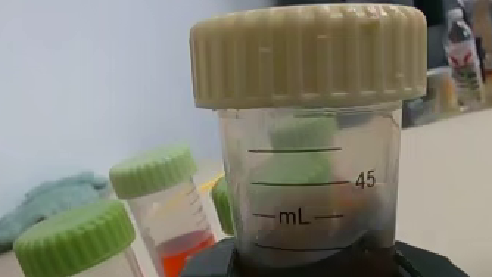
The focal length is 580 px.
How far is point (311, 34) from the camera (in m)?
0.07
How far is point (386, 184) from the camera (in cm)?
8.0
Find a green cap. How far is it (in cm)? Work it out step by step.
Location: (75, 239)
Endpoints: (20, 262), (128, 219)
Size in pixels = √((128 - 20)² + (262 - 219)²) = 116 px
Real size ≈ 3.2 cm
Distance from the camera = focal length · real size / size in pixels = 580 · 3.2 / 116 = 16.0 cm
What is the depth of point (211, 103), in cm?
7.9
